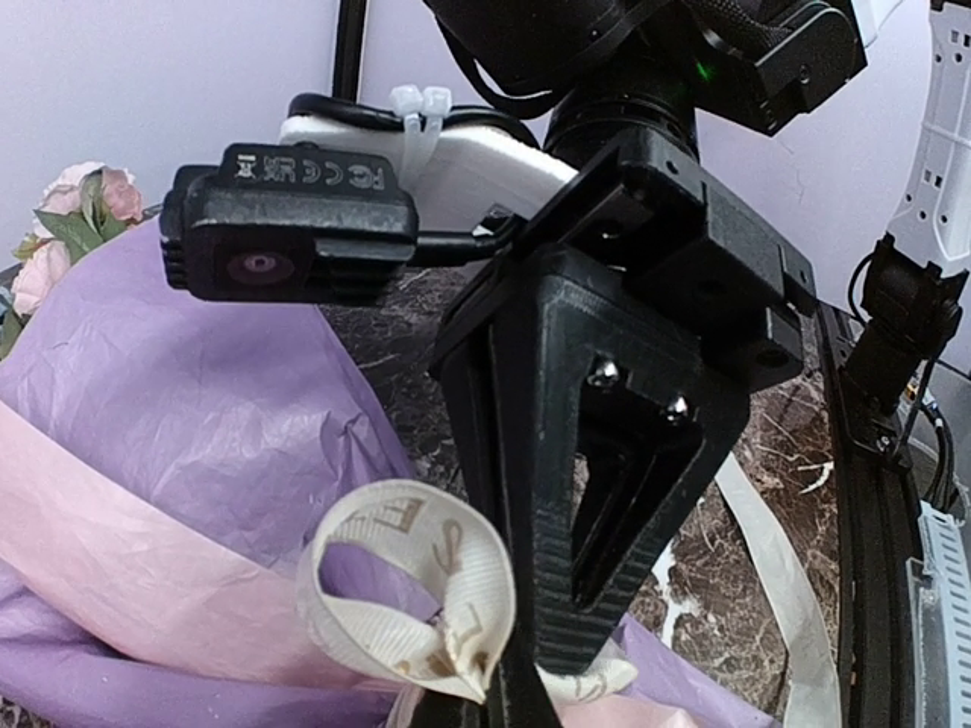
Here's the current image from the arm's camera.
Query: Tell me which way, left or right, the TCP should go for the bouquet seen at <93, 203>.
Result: Compared with the jaws, the bouquet seen at <93, 203> is off to the left.
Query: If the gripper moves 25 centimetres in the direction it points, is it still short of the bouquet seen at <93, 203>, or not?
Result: nope
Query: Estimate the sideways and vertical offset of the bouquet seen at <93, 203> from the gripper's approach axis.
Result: To line the gripper up with the bouquet seen at <93, 203> in its own frame, it should move 20.9 centimetres to the left and 7.8 centimetres up.
